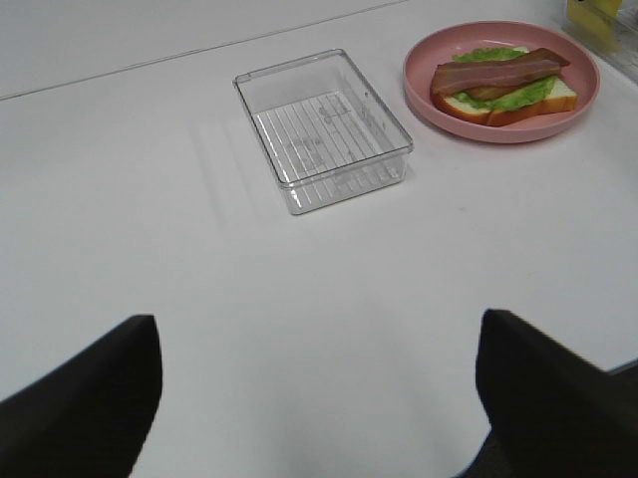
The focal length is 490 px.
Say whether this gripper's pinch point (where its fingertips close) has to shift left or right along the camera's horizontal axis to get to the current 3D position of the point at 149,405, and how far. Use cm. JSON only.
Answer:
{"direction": "left", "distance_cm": 3.8}

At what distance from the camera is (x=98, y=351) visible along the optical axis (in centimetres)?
9.6

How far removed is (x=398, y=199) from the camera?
481 mm

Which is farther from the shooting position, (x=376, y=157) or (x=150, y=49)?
(x=150, y=49)

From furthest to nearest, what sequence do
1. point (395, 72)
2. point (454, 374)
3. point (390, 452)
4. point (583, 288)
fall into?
point (395, 72) → point (583, 288) → point (454, 374) → point (390, 452)

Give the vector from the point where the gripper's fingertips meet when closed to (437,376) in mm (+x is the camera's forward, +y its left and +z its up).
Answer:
(242, -88, -85)

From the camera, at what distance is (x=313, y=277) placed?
42.8 cm

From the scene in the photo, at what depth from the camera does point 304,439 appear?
0.34 meters

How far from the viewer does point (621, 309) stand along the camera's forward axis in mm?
388

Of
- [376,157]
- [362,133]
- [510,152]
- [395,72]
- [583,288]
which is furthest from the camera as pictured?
[395,72]

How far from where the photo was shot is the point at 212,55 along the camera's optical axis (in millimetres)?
676

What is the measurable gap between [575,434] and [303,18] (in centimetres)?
72.3

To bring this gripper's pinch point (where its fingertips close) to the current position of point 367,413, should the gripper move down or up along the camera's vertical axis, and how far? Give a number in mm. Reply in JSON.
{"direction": "down", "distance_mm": 107}

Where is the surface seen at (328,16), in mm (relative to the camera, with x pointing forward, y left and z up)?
(722, -16, 294)

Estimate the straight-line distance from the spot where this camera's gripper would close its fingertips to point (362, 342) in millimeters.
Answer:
274

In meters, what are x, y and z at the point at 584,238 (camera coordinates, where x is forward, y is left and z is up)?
(0.434, -0.234, -0.019)

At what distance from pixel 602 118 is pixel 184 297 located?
18.51 inches

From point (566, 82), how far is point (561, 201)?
173 millimetres

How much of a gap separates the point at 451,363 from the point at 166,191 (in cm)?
32.2

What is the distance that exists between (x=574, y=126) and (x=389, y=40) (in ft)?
0.87

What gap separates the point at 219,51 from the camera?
2.238ft

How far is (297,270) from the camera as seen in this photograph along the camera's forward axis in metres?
0.43

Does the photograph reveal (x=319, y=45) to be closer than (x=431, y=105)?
No

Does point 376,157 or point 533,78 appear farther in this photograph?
point 533,78

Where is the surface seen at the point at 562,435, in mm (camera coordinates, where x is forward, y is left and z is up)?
(85, -42, -37)

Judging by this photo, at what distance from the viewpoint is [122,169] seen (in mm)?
537

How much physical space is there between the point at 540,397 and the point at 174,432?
1.043 feet
